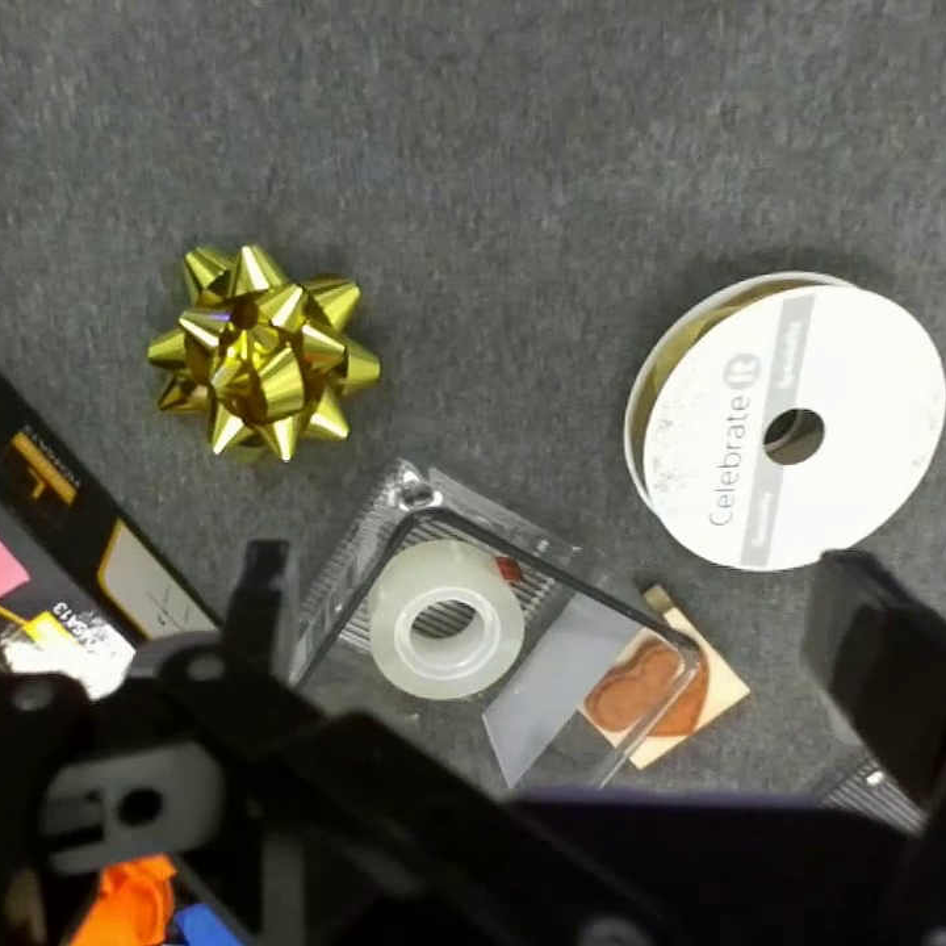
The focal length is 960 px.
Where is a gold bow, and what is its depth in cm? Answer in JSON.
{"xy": [263, 361], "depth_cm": 28.4}
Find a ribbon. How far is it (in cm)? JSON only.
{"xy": [785, 382], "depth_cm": 30.5}
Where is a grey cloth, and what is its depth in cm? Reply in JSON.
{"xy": [515, 159], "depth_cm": 29.0}
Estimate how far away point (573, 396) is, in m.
0.322
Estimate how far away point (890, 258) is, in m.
0.309
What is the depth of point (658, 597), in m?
0.353
